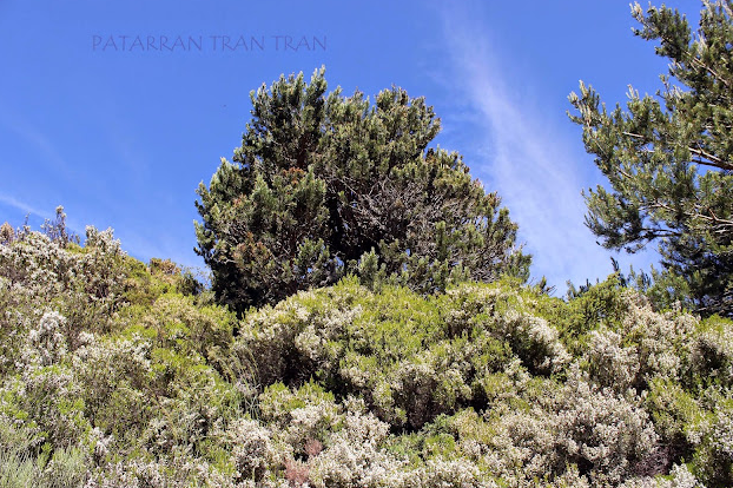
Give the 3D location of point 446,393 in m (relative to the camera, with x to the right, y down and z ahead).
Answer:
(1.04, 1.95, 6.33)

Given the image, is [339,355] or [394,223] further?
[394,223]

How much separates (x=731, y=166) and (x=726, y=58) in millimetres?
2891

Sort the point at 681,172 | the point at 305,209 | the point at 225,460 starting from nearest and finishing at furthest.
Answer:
1. the point at 225,460
2. the point at 681,172
3. the point at 305,209

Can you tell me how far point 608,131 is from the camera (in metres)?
9.99

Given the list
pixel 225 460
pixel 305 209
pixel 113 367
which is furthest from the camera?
pixel 305 209

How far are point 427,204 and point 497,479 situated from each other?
9.09 meters

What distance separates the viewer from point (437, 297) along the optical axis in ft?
30.3

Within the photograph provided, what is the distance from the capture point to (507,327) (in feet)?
22.8

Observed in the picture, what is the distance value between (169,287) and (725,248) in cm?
1216

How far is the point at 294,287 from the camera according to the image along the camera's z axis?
460 inches

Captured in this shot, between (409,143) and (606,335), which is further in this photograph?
(409,143)

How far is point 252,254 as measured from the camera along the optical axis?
37.3ft

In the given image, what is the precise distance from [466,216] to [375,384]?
7639 mm

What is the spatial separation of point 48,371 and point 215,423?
1.96m

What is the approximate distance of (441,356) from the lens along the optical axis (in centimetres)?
661

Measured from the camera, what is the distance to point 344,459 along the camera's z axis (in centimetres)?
525

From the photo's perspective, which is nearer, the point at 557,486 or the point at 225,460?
the point at 557,486

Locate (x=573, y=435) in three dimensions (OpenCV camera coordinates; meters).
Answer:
(2.14, 1.98, 4.98)

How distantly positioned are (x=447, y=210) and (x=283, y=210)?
4.29m

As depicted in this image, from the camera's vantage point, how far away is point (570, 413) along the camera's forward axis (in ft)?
16.6

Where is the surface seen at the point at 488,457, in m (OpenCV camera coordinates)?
(1.23, 2.16, 4.88)

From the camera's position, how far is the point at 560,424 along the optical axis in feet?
16.6
